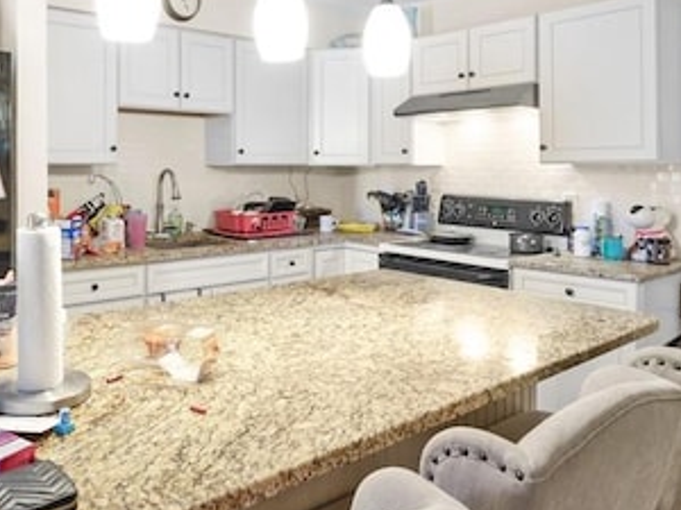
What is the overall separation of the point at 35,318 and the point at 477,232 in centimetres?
351

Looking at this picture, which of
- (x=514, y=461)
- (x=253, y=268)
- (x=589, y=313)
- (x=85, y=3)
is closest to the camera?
(x=514, y=461)

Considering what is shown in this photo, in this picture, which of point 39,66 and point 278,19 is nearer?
point 278,19

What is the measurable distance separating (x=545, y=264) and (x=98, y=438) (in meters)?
2.85

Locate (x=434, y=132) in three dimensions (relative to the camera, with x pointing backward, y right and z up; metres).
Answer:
(-4.41, 0.58, 0.82)

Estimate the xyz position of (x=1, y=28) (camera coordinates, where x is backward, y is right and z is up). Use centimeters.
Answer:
(-265, -151, 100)

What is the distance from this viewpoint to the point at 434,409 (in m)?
1.21

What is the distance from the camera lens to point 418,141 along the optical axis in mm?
4318

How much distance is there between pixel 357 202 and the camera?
5.08m

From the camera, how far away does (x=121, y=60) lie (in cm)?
337

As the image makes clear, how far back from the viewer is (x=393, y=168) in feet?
15.9

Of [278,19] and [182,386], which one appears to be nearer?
[182,386]

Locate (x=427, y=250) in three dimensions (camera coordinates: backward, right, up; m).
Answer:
(-3.89, 0.46, 0.04)

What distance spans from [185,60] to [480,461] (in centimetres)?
330

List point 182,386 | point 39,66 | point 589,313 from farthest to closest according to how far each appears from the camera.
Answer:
point 39,66, point 589,313, point 182,386

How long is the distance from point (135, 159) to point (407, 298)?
2285 mm

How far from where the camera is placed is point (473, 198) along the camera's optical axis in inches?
173

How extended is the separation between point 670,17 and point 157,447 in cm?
332

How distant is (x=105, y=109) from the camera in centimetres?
332

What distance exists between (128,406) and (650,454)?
83 centimetres

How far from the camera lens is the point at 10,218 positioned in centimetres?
258

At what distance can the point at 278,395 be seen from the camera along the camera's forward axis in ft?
4.10
